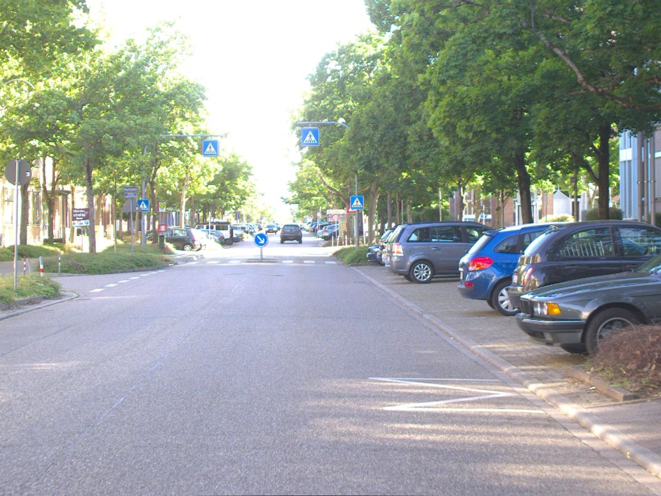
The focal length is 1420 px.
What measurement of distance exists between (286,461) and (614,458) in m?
2.31

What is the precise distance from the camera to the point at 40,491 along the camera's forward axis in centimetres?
806

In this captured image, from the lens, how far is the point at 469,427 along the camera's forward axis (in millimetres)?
10995

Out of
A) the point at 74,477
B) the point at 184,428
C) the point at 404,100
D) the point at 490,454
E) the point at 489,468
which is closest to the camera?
the point at 74,477

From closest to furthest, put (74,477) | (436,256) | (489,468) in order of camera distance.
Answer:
(74,477) < (489,468) < (436,256)

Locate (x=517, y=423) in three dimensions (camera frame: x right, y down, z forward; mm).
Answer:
(1490, 1385, 11322)

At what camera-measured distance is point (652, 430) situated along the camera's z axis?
418 inches

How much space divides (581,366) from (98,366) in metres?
5.29

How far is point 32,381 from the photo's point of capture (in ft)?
46.4

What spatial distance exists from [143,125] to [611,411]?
143 feet

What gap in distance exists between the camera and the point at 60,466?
889cm

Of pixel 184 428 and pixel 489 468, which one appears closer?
pixel 489 468

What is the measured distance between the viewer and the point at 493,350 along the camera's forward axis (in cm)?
1760

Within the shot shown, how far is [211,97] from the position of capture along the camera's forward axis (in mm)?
74024

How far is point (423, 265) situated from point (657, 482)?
28756 millimetres

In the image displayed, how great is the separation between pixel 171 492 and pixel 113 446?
1690 mm

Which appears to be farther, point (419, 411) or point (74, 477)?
point (419, 411)

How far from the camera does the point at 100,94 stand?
58000mm

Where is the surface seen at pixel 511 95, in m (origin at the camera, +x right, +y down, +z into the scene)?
(4.22, -3.54, 33.18)

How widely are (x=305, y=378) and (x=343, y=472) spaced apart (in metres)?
5.25

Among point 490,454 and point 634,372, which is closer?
point 490,454

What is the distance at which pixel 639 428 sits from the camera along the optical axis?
35.3 feet

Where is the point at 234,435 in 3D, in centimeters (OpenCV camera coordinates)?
(-71, 137, 1045)
